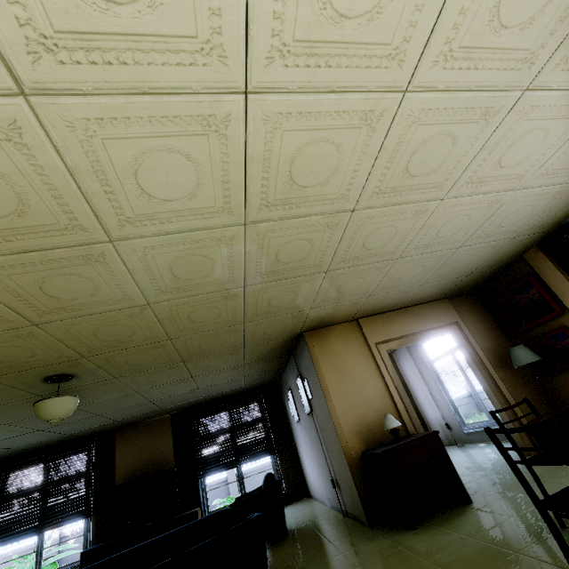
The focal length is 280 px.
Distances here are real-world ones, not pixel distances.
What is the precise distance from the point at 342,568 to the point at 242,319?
2.85 m

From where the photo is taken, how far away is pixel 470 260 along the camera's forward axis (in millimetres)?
4441

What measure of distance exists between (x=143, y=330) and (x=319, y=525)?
412cm

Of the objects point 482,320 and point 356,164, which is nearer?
point 356,164

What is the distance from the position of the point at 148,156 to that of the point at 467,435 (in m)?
8.60

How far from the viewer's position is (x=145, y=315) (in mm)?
3090

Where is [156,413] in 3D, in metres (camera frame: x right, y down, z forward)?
(-3.22, 3.27, 7.18)

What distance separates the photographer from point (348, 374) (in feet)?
15.5

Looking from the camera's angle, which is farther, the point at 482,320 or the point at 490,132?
the point at 482,320

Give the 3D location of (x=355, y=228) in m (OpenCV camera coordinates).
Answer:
(0.71, -0.56, 2.85)

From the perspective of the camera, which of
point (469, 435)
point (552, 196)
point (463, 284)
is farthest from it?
point (469, 435)

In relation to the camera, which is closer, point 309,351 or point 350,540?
point 350,540

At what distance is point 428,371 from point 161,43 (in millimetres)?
8671

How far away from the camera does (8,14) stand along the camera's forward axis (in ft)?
3.46

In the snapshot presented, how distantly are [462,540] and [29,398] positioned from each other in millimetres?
5579

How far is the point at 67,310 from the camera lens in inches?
104

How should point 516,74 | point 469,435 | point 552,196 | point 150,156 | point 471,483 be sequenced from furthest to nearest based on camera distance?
point 469,435
point 471,483
point 552,196
point 516,74
point 150,156

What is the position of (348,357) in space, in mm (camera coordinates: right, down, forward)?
(1091, 1259, 4883)

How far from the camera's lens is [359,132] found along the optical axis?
191cm

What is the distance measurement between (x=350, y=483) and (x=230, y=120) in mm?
4674

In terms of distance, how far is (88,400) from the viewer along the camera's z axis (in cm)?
488

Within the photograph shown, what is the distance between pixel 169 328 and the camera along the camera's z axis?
351cm

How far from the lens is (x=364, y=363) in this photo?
16.0ft
